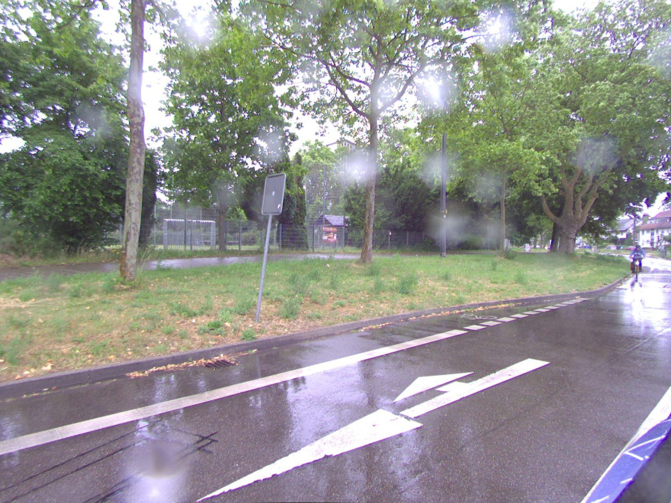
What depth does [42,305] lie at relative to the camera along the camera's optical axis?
6.33 meters

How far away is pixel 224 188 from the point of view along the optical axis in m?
18.4

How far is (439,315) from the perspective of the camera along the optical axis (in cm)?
972

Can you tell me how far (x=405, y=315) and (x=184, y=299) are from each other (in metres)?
4.55

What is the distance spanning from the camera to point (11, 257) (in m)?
11.9

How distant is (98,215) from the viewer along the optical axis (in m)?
15.1

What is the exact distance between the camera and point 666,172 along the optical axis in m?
31.7

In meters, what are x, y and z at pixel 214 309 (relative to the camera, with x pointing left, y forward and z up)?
(2.12, 7.18, -0.98)

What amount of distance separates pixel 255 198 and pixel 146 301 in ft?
43.7

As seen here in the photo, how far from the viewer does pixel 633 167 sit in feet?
107

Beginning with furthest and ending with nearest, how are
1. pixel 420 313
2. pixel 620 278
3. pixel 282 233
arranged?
pixel 282 233, pixel 620 278, pixel 420 313

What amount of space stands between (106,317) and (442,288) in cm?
856

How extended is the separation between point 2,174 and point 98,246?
380 cm

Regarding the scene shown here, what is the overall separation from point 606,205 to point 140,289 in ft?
139

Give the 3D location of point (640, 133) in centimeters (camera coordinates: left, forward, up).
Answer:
(-1870, 2707, 702)

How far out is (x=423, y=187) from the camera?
31.4m

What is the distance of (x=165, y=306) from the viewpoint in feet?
23.1

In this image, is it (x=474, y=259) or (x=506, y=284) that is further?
(x=474, y=259)

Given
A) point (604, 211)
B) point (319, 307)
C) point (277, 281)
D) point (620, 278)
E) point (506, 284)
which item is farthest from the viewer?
point (604, 211)

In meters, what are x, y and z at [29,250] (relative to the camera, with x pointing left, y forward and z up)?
(9.75, 12.56, 0.05)

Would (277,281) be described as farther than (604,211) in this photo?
No

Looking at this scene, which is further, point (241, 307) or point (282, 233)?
point (282, 233)

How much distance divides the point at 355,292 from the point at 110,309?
5375 mm
